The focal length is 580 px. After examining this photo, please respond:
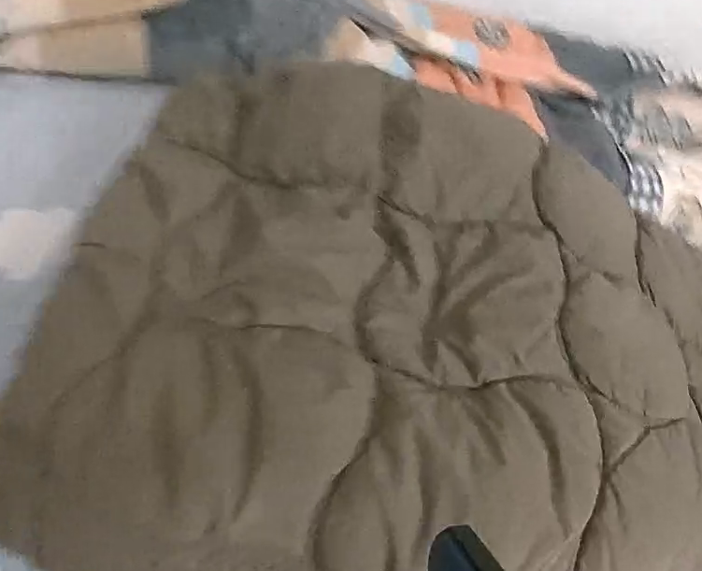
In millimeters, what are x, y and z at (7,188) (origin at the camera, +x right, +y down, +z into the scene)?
(-254, -83, 380)

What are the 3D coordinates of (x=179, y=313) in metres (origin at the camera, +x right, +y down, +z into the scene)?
(-0.072, 0.011, 0.236)

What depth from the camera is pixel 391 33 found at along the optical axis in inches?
23.70

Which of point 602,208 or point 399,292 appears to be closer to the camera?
point 399,292

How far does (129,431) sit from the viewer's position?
18.7 centimetres

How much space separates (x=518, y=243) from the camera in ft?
0.935

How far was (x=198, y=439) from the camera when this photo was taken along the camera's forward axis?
7.54 inches

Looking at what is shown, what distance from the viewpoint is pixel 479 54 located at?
25.46 inches

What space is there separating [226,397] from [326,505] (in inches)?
2.16

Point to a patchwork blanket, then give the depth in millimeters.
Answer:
(123, 0), 517 millimeters

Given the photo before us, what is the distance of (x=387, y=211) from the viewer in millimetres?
289

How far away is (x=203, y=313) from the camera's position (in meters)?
0.239

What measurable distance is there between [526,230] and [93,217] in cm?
21.8

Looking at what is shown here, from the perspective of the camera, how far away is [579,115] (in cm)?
67.0

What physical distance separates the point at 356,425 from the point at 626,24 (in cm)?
111.5

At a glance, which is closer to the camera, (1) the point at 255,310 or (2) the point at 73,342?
(2) the point at 73,342

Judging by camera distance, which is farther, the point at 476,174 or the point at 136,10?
the point at 136,10

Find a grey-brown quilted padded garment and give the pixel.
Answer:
(385, 355)

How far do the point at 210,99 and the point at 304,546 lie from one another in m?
0.257
